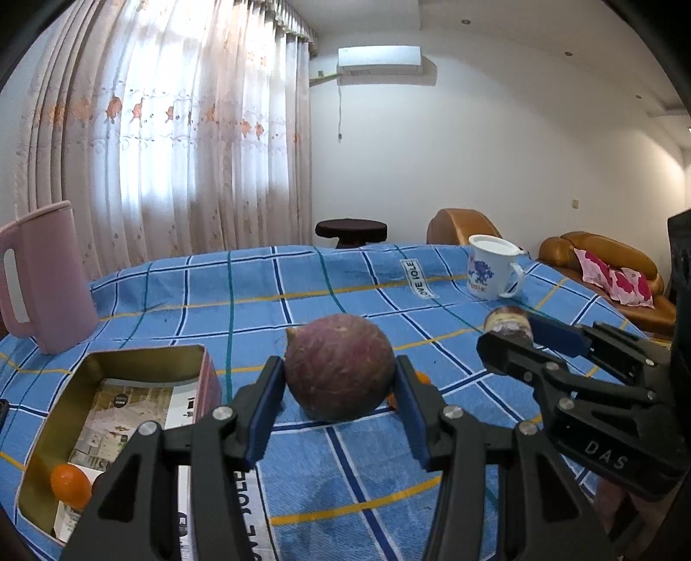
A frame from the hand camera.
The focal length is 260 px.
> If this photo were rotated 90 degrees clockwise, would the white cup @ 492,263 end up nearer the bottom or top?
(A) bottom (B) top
A
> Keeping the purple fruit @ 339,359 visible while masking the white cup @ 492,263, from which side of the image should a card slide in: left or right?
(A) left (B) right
B
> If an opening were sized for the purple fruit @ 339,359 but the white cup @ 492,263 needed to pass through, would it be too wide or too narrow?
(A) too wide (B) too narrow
B
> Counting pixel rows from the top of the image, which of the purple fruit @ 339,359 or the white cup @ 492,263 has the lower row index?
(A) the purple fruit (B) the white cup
B
